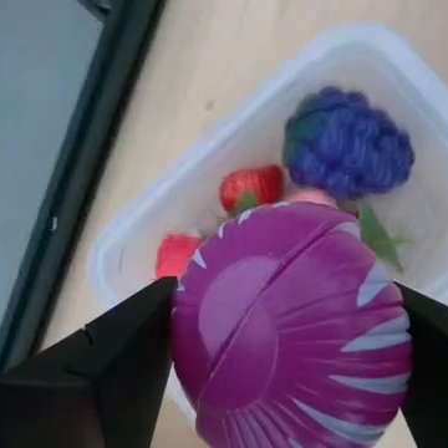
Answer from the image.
Is the blue-purple berry at a smaller or larger distance from the camera than the magenta-striped toy vegetable? Select closer or farther.
(A) farther (B) closer
A
To get to the magenta-striped toy vegetable, does the blue-purple berry need to travel up or down in the frame?
(A) down (B) up
A
Would a 5 inches gap between the fingers be wide enough for the blue-purple berry?
(A) No (B) Yes
B
In which horizontal direction must the blue-purple berry be translated to be centred in the frame?
(A) right (B) left
B
